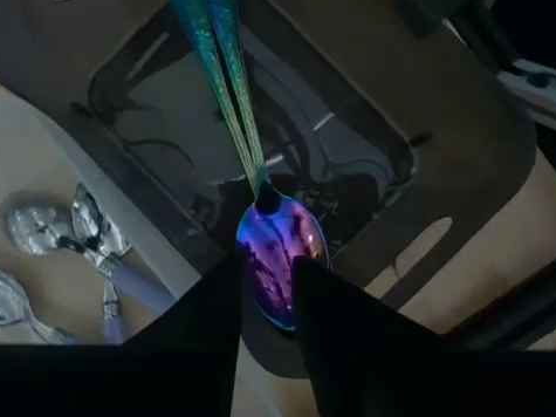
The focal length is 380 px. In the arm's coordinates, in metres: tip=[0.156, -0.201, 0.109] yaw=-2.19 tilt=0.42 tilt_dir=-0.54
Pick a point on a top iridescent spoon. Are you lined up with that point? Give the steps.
Top iridescent spoon: pixel (279, 236)
Spot straight below the gripper: (267, 264)
Gap right in the picture ≈ 0.005 m
Gap up in the picture ≈ 0.012 m
Picture right, in the arm's axes = (cos(yaw), sin(yaw)) = (cos(-2.19), sin(-2.19)) = (-0.580, -0.814)
Picture up, in the arm's axes = (-sin(yaw), cos(yaw)) = (0.814, -0.580)
Move = gap right × picture right + gap up × picture up = 0.005 × (-0.580, -0.814) + 0.012 × (0.814, -0.580) = (0.007, -0.011) m
New position = tip + move = (0.156, -0.201) + (0.007, -0.011) = (0.163, -0.212) m
Distance to move = √(0.007² + (-0.011)²) = 0.013 m
Lined up (within 0.02 m)? 0.013 < 0.02, so yes
